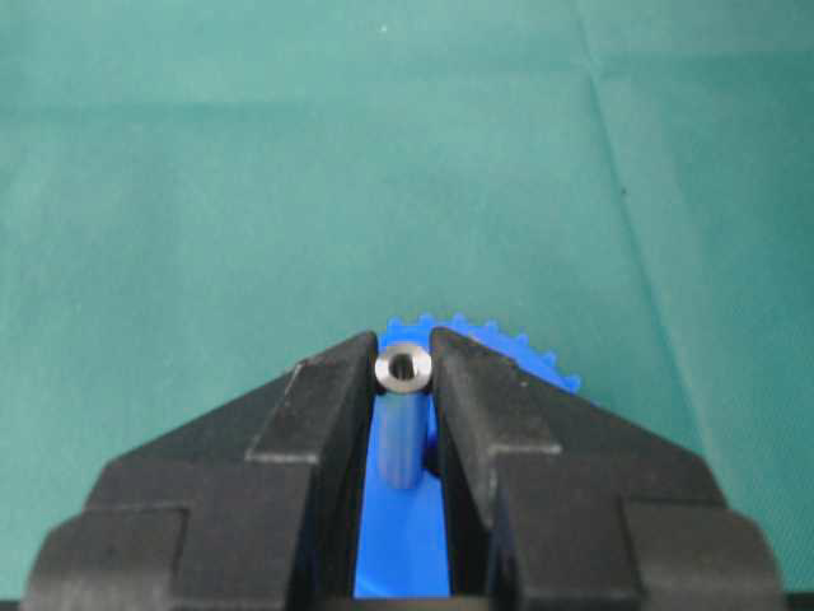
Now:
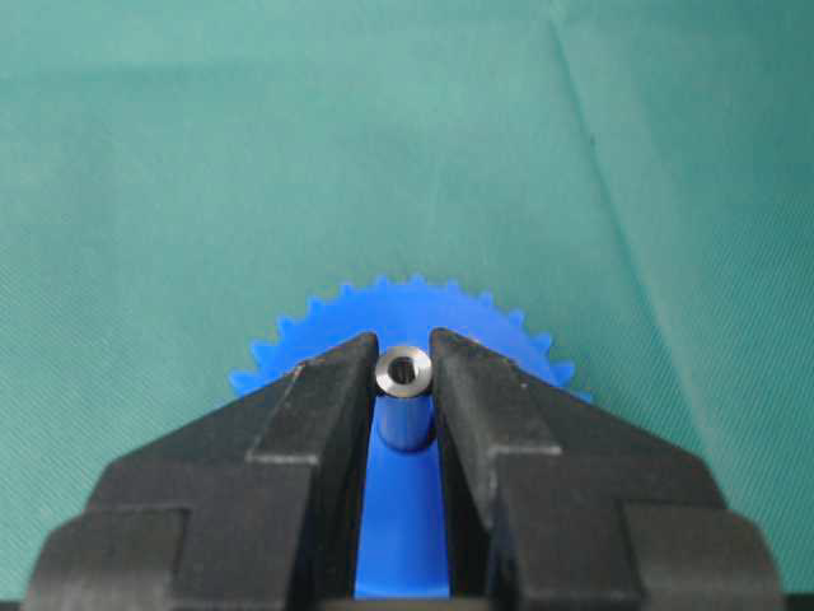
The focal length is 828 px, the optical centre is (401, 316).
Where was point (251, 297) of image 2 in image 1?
[302, 325]
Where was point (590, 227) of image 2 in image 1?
[619, 273]
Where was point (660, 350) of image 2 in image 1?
[680, 393]
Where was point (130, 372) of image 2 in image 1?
[189, 391]
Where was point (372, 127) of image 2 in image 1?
[418, 170]
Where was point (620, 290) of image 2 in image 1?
[644, 335]
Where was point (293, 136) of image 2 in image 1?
[344, 175]
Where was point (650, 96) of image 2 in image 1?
[680, 150]
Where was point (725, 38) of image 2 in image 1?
[753, 98]
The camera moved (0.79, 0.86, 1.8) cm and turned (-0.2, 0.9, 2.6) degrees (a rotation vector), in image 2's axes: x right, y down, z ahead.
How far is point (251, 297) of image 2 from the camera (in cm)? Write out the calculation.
Same point in image 1: (302, 325)
Lens distortion: small
Without the rotation = (302, 325) rotated by (0.2, -0.9, -2.6) degrees = (289, 327)
Parallax in x = 289 - 251 = 38 px
Pixels from centre = 289 - 401 = -112 px
Depth = (focal length × move right - pixels from centre × move ahead) / parallax = (828 × 0.79 - (-112) × 1.8) / 38 = (654.12 - (-201.6)) / 38 = 855.72 / 38 = 22.5 cm
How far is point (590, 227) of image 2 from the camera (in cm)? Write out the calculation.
Same point in image 1: (619, 273)
Lens distortion: small
Without the rotation = (619, 273) rotated by (0.2, -0.9, -2.6) degrees = (603, 261)
Parallax in y = 261 - 227 = 34 px
Pixels from centre = 261 - 316 = -55 px
Depth = (focal length × move down - pixels from centre × move ahead) / parallax = (828 × 0.86 - (-55) × 1.8) / 34 = (712.08 - (-99)) / 34 = 811.08 / 34 = 23.9 cm
